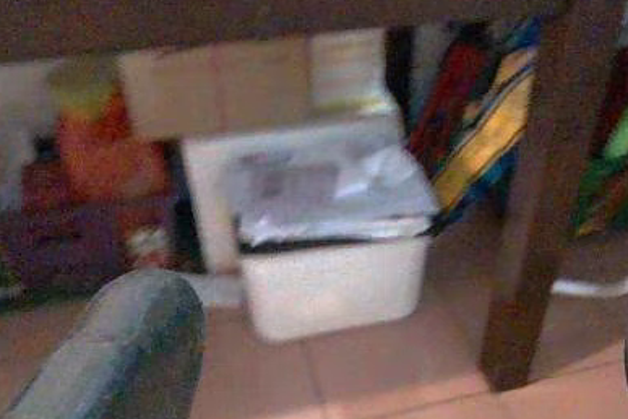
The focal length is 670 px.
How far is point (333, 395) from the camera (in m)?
1.032
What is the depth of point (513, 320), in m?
0.940
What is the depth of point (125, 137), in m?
1.063
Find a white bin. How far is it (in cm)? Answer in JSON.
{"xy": [365, 283], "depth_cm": 106.1}
